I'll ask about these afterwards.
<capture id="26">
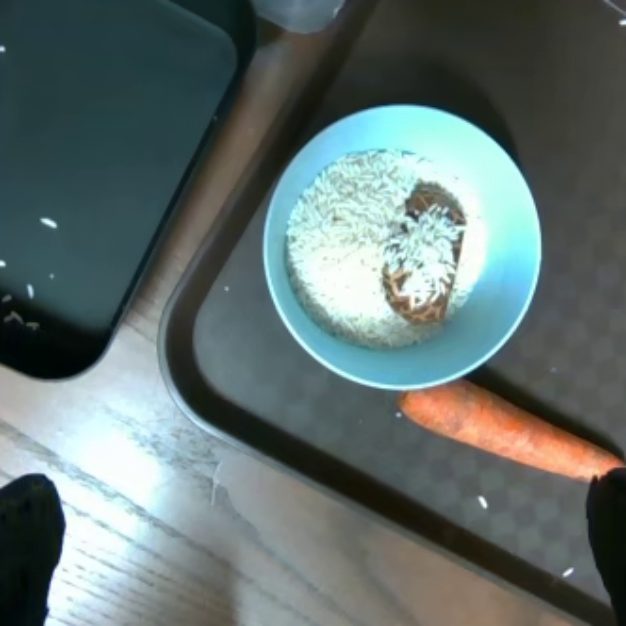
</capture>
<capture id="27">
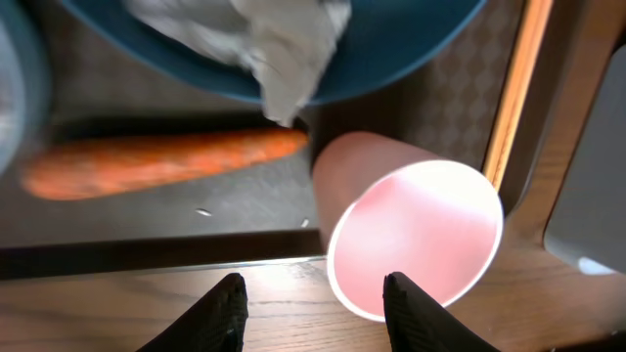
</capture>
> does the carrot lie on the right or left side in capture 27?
Left.
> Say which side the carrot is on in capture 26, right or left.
Right.
